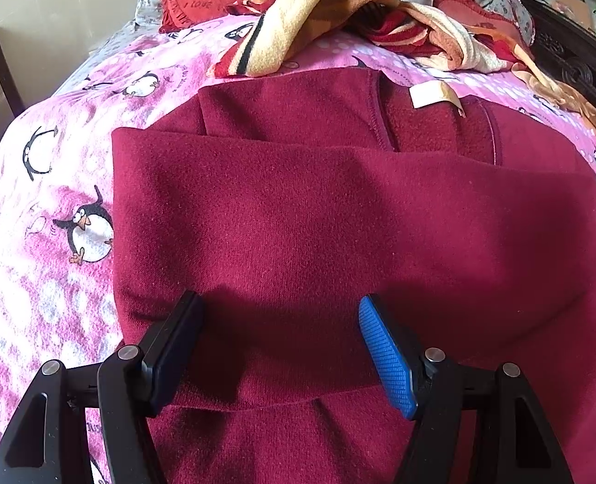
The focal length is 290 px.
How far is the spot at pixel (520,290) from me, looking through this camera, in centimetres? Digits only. 12.3
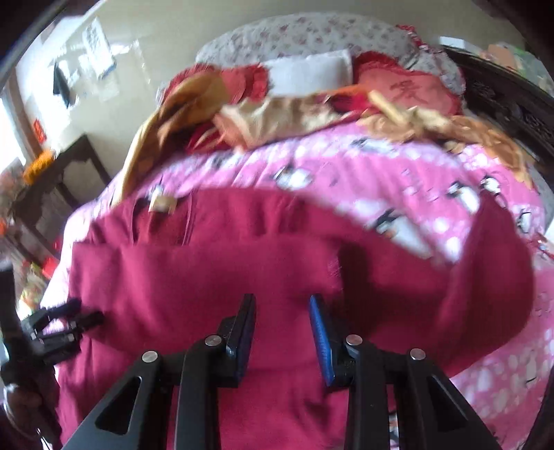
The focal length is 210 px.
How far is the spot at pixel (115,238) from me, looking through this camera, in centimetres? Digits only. 22.4
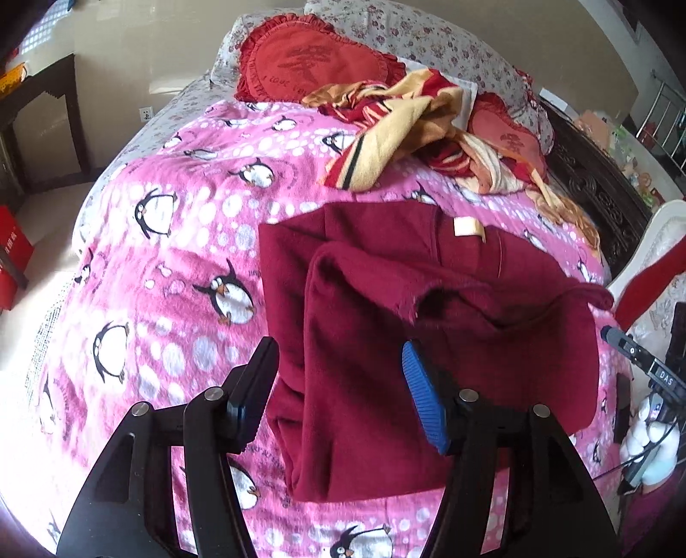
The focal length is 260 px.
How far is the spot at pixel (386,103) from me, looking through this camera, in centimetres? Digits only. 29.6
